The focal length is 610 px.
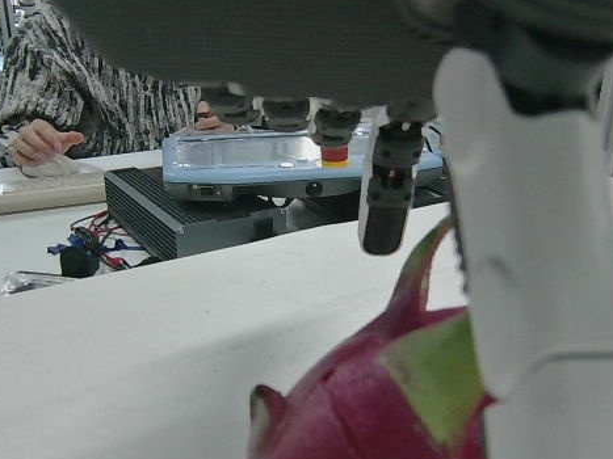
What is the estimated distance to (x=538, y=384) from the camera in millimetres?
73

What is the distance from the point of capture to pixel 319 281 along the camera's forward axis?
36.9 cm

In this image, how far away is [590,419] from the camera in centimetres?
7.1

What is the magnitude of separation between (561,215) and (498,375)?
2.2 cm

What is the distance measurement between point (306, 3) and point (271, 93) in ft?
0.073

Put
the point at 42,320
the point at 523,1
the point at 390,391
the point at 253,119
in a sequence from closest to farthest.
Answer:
the point at 523,1 < the point at 390,391 < the point at 253,119 < the point at 42,320

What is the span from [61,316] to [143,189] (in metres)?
0.330

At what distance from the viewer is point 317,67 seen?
9.7 cm

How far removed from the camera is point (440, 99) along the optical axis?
83 millimetres

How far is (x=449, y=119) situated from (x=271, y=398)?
0.087 m

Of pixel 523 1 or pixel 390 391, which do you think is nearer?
pixel 523 1

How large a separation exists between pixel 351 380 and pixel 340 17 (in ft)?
0.225

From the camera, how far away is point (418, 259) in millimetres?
179

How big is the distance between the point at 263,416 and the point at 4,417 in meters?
0.162

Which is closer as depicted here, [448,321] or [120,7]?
[120,7]

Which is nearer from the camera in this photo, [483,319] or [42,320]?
[483,319]

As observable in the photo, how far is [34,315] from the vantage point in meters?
0.324

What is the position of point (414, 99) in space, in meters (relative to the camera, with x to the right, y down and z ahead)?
(0.019, -0.023, 0.109)

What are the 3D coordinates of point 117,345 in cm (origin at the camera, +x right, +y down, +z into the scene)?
(-9.4, 5.8, 29.7)

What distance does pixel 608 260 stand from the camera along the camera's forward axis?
74mm

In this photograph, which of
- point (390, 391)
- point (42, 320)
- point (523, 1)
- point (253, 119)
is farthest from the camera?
point (42, 320)

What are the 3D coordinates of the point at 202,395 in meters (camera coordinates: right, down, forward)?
(-0.045, 0.072, 0.261)

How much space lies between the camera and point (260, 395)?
14.7 cm
